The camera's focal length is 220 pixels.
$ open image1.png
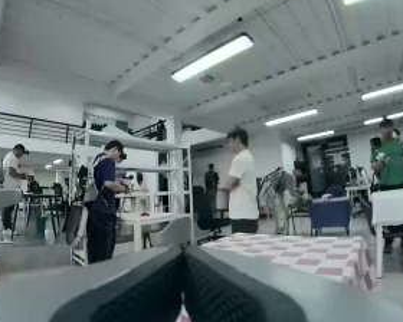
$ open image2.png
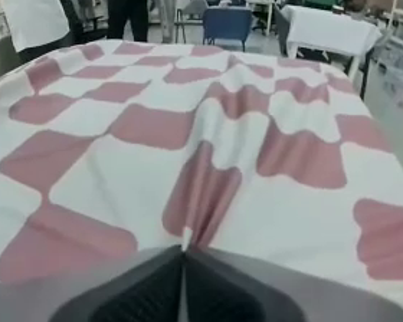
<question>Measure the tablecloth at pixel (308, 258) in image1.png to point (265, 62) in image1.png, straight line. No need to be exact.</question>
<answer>Best guess: 3.2 meters.</answer>
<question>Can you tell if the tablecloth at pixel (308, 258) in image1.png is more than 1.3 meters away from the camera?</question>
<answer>no</answer>
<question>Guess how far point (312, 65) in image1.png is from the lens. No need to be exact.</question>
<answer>3.2 meters.</answer>
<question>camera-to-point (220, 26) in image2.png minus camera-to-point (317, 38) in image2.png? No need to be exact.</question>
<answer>It's 1.4 meters farther away.</answer>
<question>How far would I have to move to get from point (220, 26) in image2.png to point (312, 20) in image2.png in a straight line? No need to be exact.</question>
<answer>Best guess: 1.8 meters.</answer>
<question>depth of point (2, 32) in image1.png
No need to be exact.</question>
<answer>Roughly 1.8 meters.</answer>
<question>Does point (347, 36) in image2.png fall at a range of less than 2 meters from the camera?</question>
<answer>yes</answer>
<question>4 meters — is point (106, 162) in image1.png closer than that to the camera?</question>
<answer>yes</answer>
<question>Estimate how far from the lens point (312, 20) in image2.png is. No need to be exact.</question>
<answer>Roughly 1.2 meters from the viewpoint.</answer>
